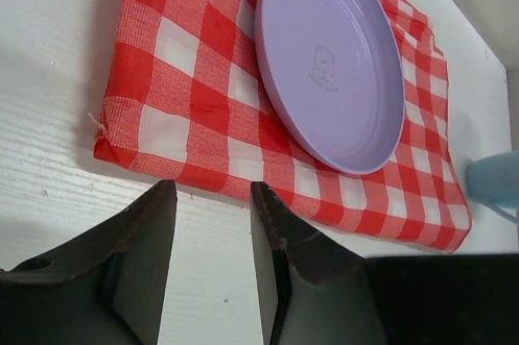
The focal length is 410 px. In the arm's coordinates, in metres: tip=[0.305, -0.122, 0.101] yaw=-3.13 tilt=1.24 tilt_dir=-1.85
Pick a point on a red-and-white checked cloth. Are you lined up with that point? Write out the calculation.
Red-and-white checked cloth: pixel (188, 117)
Where the gripper would land, going straight down: (108, 209)
Gap right in the picture ≈ 0.035 m
Gap up in the picture ≈ 0.055 m
Picture right, in the arm's axes = (cos(yaw), sin(yaw)) = (cos(-3.13), sin(-3.13)) = (-1.000, -0.012)
Picture up, in the arm's axes = (-sin(yaw), cos(yaw)) = (0.012, -1.000)
Move = gap right * picture right + gap up * picture up = 0.035 * (-1.000, -0.012) + 0.055 * (0.012, -1.000) = (-0.034, -0.055) m
New position = tip + move = (0.305, -0.122) + (-0.034, -0.055) = (0.271, -0.177) m
Distance to move = sqrt((-0.034)^2 + (-0.055)^2) = 0.065 m
Lined up (within 0.02 m)? 0.065 >= 0.02, so no
